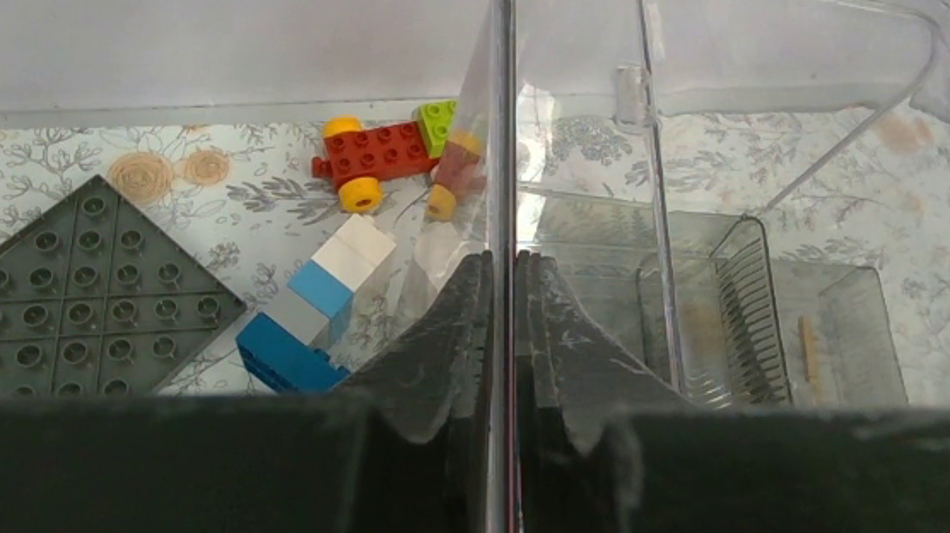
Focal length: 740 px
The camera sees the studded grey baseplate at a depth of 0.420 m.
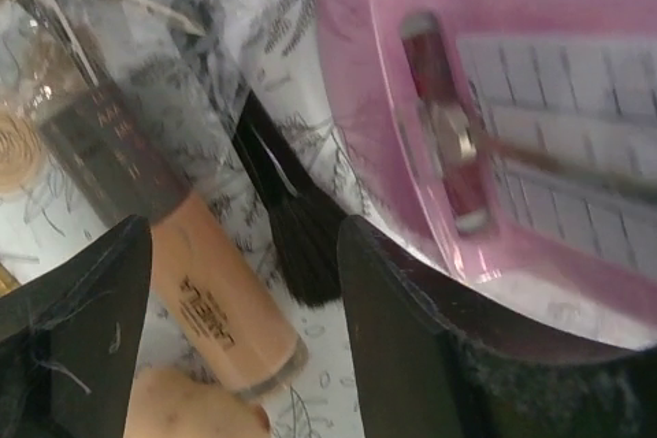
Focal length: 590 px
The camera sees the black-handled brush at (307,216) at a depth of 0.200 m.
